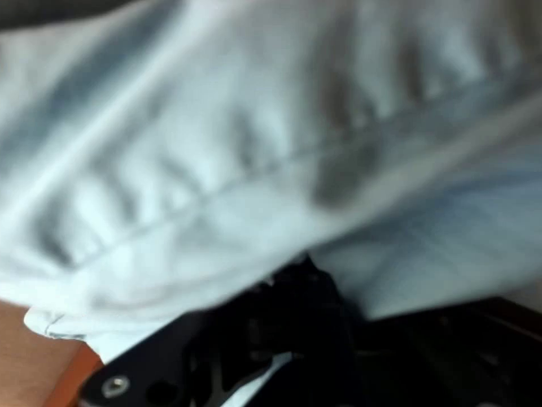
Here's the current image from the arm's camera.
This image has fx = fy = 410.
Q1. If you stretched a string from pixel [89, 359] straight to pixel [33, 377], how long would it be?
(a) 12 cm
(b) 25 cm
A1. (b) 25 cm

Q2. Between pixel [4, 313] and pixel [33, 377], which is further from where the shot was taken?
(a) pixel [33, 377]
(b) pixel [4, 313]
A2. (a) pixel [33, 377]

Q3. From the viewpoint of this shot, is pixel [89, 359] under 260 cm away?
(a) Yes
(b) No
A3. (a) Yes

Q4. How far away from the viewer does pixel [25, 345] sit?
(a) 202 cm
(b) 121 cm
(c) 338 cm
(d) 567 cm
A4. (b) 121 cm

Q5. What's the camera's distance to pixel [56, 382]?
(a) 297 cm
(b) 137 cm
A5. (b) 137 cm

Q6. Measure the straight-line distance from pixel [56, 382] to pixel [25, 345].
(a) 6 cm
(b) 24 cm
(c) 51 cm
(d) 12 cm
A6. (b) 24 cm

